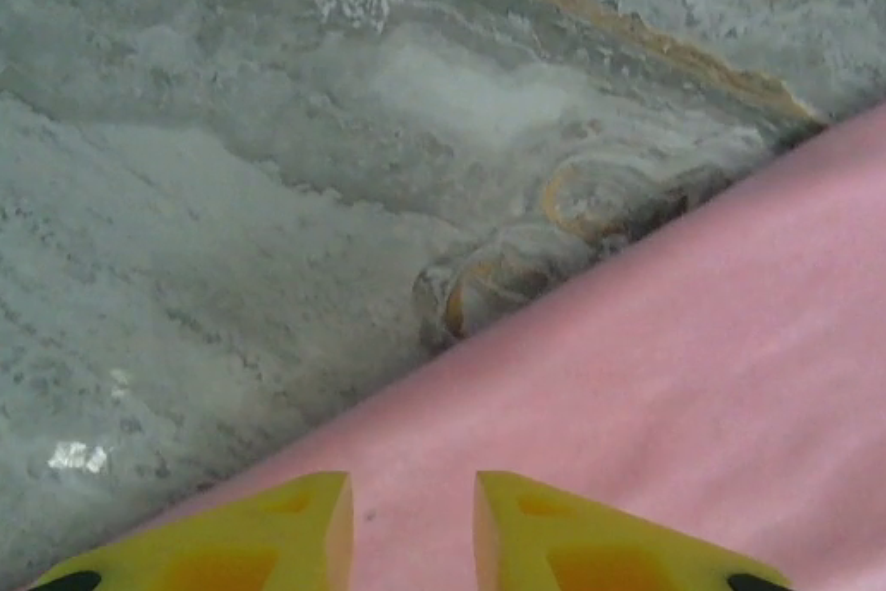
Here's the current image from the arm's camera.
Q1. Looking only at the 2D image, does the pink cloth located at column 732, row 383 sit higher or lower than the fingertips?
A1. Higher.

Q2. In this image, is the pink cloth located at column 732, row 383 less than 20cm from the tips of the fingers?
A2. Yes.

